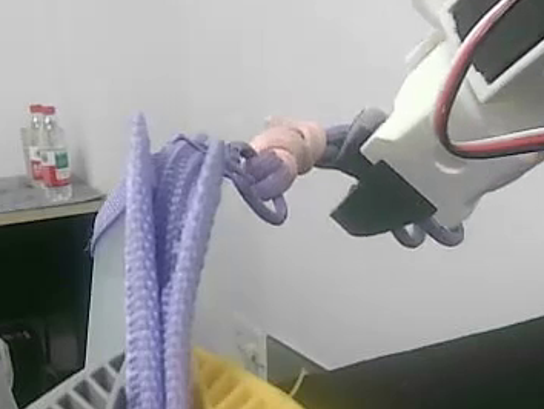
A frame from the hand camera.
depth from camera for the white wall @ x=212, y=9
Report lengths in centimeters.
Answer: 136.6
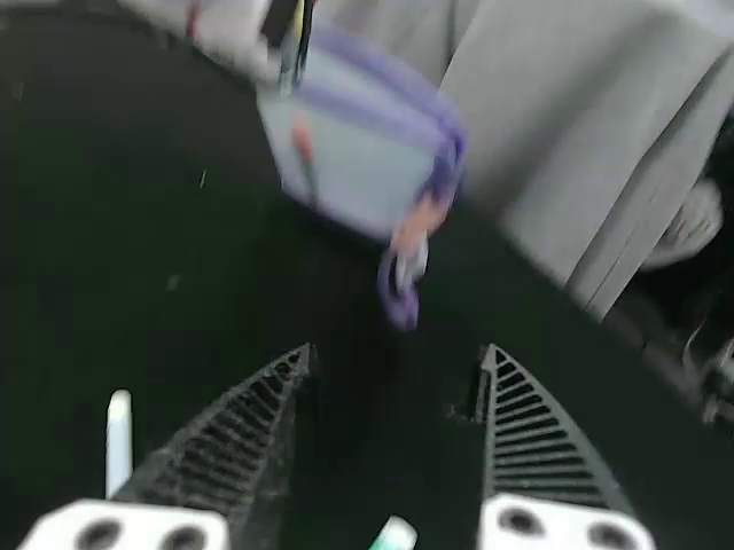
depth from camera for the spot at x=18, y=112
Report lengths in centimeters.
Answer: 42.1
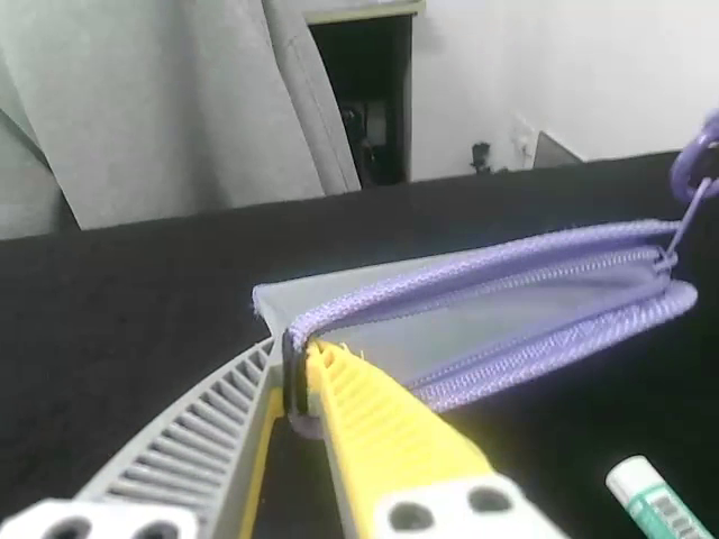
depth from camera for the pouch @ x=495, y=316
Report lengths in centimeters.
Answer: 14.8
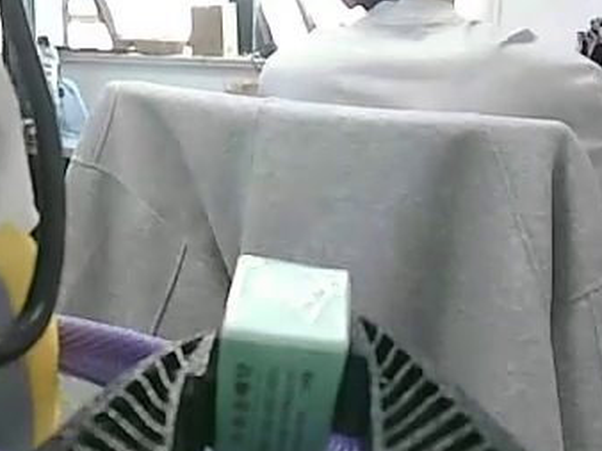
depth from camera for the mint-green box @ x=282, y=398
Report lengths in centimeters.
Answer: 12.7
